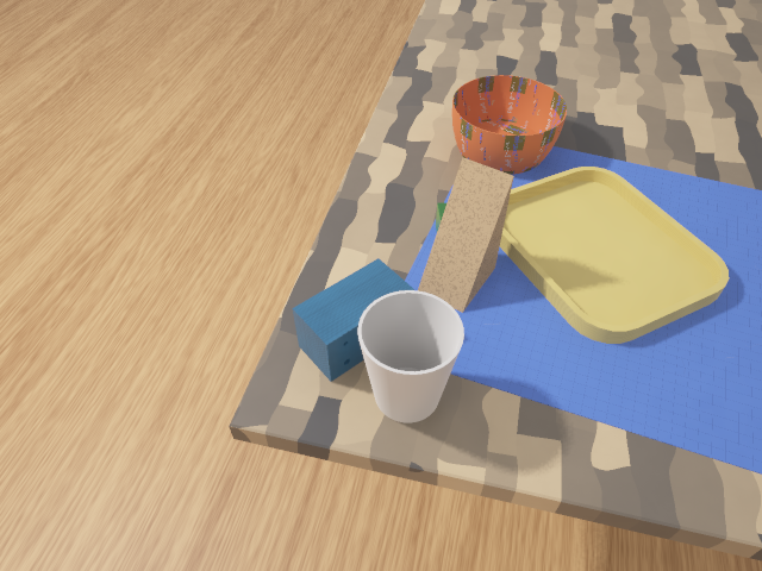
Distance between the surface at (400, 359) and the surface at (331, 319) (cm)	8.3
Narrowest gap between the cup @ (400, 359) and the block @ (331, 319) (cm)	1.8
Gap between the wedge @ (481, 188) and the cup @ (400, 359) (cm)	8.9
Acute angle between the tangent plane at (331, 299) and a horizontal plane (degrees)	0
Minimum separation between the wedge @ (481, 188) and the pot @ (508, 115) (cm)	15.0
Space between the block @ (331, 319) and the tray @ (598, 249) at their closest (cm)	15.5
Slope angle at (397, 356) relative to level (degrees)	82
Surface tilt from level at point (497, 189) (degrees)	59
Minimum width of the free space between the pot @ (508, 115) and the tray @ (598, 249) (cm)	3.4
